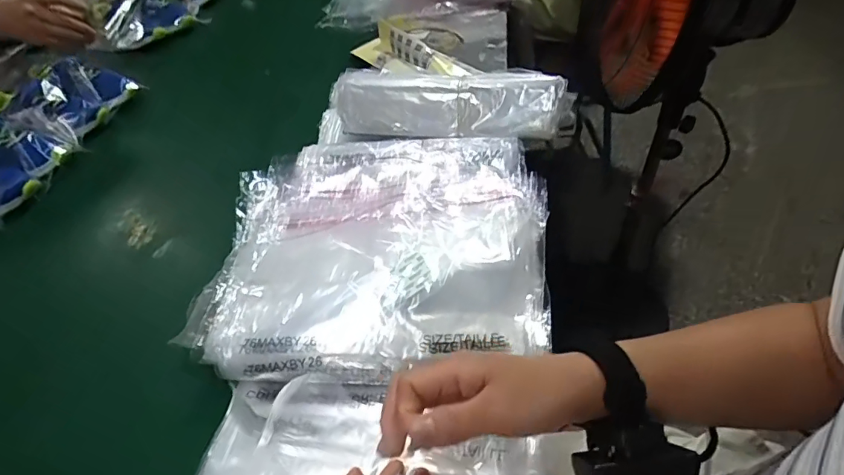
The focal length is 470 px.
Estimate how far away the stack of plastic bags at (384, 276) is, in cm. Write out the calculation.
Opposite edges: (171, 340), (549, 340)
True size ≈ 39.9 cm
Size in the image = 549 − 171 = 378 px
Depth = focal length × true size ÷ size in the image = 470 × 39.9 ÷ 378 = 49.6 cm
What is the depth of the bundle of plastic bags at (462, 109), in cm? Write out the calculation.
Opposite edges: (329, 101), (565, 106)
True size ≈ 30.1 cm
Size in the image = √((565 − 329)² + (106 − 101)²) = 236 px
Depth = focal length × true size ÷ size in the image = 470 × 30.1 ÷ 236 = 59.9 cm
